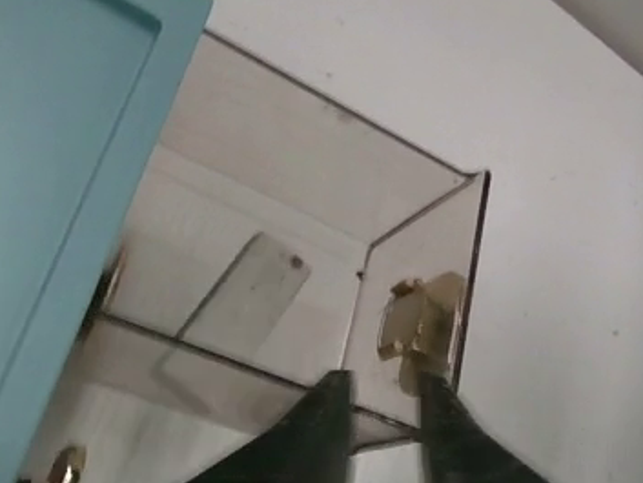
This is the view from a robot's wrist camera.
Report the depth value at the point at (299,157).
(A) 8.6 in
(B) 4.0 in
(A) 8.6 in

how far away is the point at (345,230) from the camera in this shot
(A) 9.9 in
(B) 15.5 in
(A) 9.9 in

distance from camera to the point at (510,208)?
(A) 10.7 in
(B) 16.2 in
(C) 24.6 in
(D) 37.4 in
(B) 16.2 in

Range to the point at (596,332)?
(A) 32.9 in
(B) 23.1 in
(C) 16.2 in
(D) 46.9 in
(C) 16.2 in

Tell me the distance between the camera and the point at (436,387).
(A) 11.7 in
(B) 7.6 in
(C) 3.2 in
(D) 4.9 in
(D) 4.9 in

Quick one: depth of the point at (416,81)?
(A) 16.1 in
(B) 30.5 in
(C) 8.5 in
(A) 16.1 in

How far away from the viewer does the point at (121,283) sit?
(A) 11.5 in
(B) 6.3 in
(A) 11.5 in

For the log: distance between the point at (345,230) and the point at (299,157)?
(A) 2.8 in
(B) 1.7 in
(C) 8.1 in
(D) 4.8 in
(B) 1.7 in

